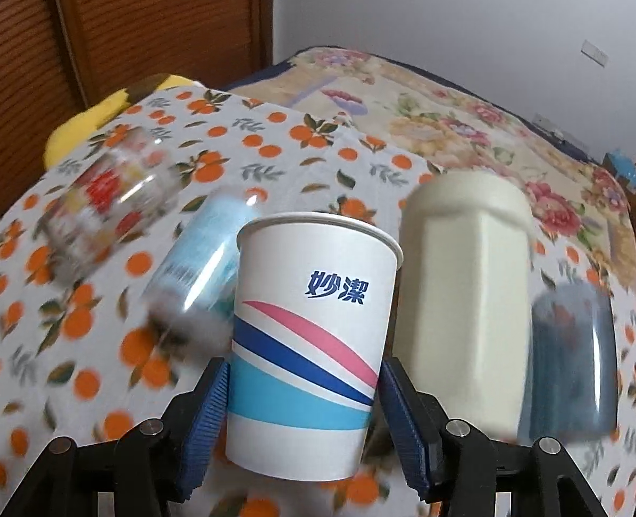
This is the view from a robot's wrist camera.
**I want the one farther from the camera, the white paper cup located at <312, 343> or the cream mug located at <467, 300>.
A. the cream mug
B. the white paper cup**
A

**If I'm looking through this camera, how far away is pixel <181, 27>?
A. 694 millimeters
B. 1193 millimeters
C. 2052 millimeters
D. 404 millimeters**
A

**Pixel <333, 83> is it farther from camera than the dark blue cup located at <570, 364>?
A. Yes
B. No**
A

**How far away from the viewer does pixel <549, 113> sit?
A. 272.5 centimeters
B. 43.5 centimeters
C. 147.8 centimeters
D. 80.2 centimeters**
C

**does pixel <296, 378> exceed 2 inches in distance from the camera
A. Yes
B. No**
A

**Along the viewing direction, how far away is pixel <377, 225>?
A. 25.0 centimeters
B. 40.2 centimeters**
A

